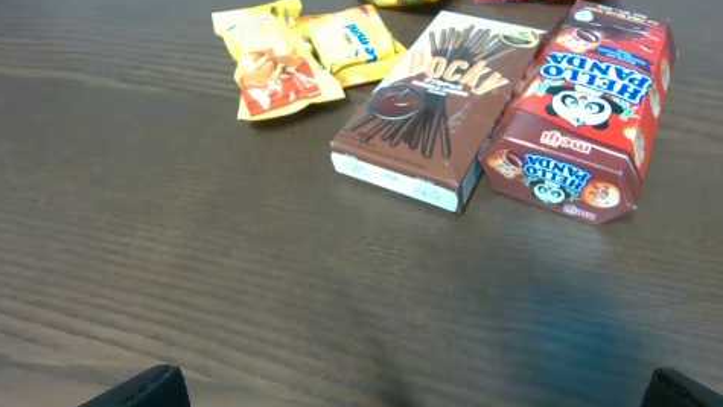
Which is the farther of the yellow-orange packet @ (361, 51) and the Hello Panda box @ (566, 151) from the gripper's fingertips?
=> The yellow-orange packet.
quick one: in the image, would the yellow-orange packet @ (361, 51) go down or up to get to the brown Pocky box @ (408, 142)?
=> Down.
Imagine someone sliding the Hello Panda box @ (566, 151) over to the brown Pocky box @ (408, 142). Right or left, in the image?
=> Left.
